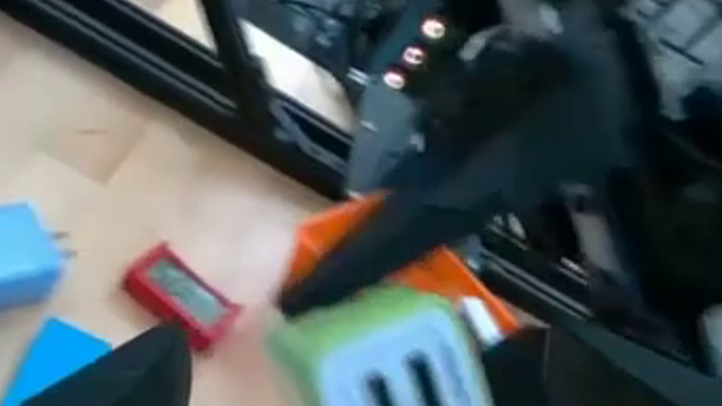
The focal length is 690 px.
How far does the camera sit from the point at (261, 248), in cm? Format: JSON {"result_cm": 45.1}
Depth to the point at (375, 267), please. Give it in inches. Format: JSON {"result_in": 6.2}
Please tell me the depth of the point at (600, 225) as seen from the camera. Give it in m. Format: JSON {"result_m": 0.189}
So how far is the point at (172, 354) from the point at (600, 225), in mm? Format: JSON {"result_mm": 133}
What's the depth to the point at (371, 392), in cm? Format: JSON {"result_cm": 12.5}
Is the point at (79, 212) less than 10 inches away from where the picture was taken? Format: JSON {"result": false}
